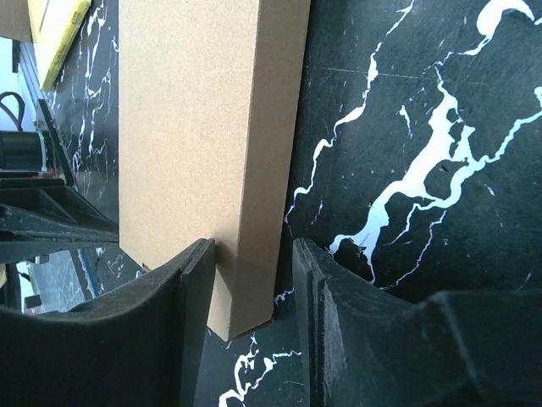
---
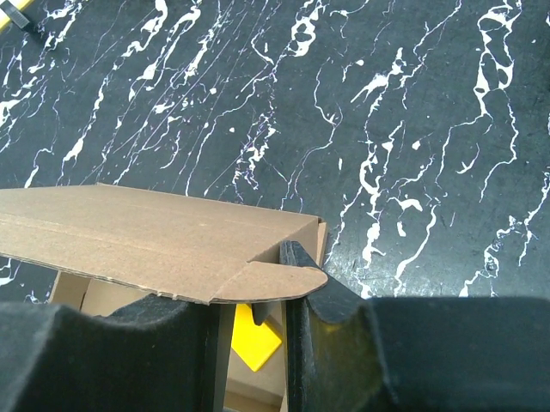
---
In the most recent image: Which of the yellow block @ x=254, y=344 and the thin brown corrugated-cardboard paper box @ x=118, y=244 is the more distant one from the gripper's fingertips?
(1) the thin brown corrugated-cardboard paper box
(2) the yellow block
2
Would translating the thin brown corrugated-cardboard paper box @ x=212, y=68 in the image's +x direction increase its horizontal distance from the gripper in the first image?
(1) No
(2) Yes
1
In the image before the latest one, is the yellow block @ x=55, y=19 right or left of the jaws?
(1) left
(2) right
1
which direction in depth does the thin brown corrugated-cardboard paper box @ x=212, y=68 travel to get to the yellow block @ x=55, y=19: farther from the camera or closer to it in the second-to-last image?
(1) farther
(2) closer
1
